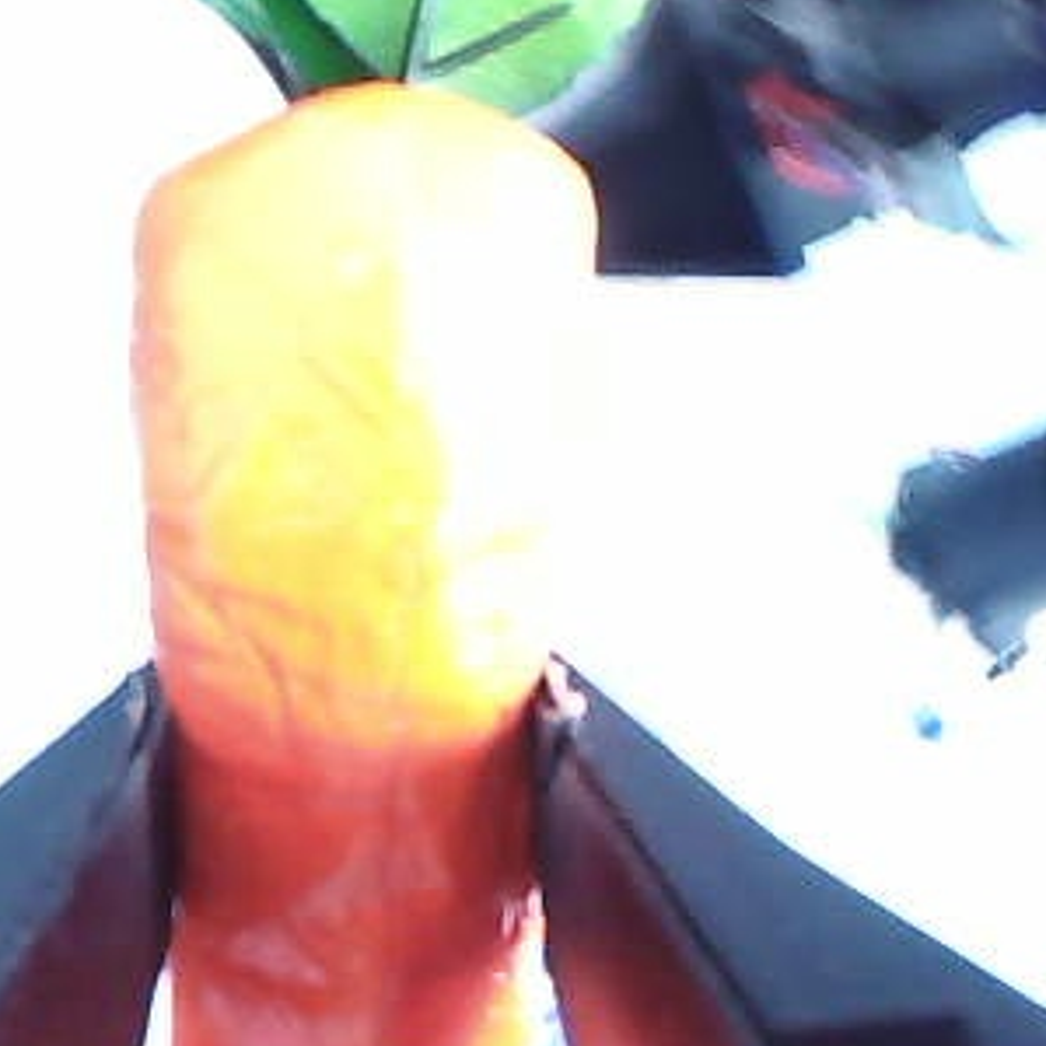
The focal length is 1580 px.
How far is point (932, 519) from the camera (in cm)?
49.8
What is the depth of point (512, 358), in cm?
10.9
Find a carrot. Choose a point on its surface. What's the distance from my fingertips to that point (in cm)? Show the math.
Where the fingertips would meet: at (350, 707), depth ~ 13.3 cm
Carrot: at (362, 278), depth ~ 10.5 cm
Ahead = object depth - fingertip depth = 10.5 - 13.3 = -2.8 cm
Right of the fingertips ~ 0.1 cm
Down from the fingertips ~ -3.4 cm
Distance = sqrt(ahead**2 + right**2 + down**2) = sqrt((-2.8)**2 + 0.1**2 + (-3.4)**2) = 4.4 cm
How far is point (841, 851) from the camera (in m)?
0.449
